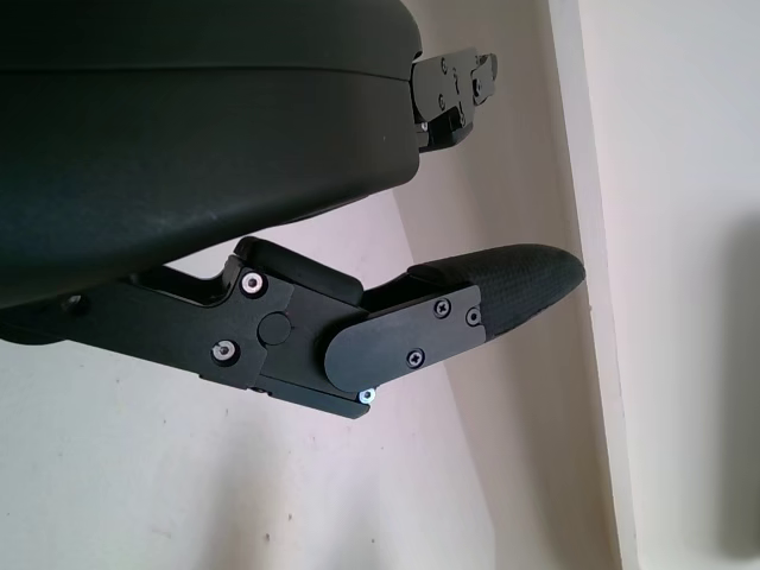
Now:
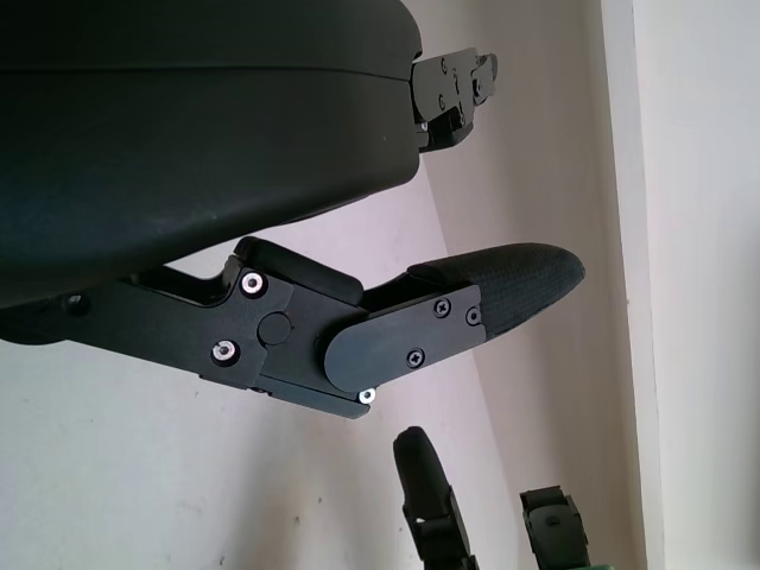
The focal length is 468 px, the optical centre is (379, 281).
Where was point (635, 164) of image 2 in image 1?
[591, 176]
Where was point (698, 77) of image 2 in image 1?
[645, 94]
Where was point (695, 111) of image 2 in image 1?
[644, 125]
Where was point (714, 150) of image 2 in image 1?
[664, 162]
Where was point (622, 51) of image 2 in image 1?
[573, 70]
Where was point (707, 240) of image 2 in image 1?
[662, 247]
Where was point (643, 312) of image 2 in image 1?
[605, 319]
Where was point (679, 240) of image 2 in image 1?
[637, 248]
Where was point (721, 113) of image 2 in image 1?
[668, 127]
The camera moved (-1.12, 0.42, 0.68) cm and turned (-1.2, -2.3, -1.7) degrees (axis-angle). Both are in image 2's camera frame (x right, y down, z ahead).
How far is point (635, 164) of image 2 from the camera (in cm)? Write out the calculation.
Same point in image 1: (591, 176)
Lens distortion: small
Corrected for the turn = (591, 176) rotated by (1.2, 2.3, 1.7) degrees = (618, 170)
Parallax in x = 618 - 635 = -17 px
Pixels from centre = 618 - 379 = 239 px
Depth = (focal length * move right - pixels from centre * move ahead) / parallax = (468 * (-1.12) - 239 * 0.68) / (-17) = (-524.16 - 162.52) / (-17) = -686.68 / (-17) = 40.4 cm
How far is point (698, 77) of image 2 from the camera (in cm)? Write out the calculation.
Same point in image 1: (645, 94)
Lens distortion: small
Corrected for the turn = (645, 94) rotated by (1.2, 2.3, 1.7) degrees = (679, 86)
Parallax in x = 679 - 698 = -19 px
Pixels from centre = 679 - 379 = 300 px
Depth = (focal length * move right - pixels from centre * move ahead) / parallax = (468 * (-1.12) - 300 * 0.68) / (-19) = (-524.16 - 204) / (-19) = -728.16 / (-19) = 38.3 cm
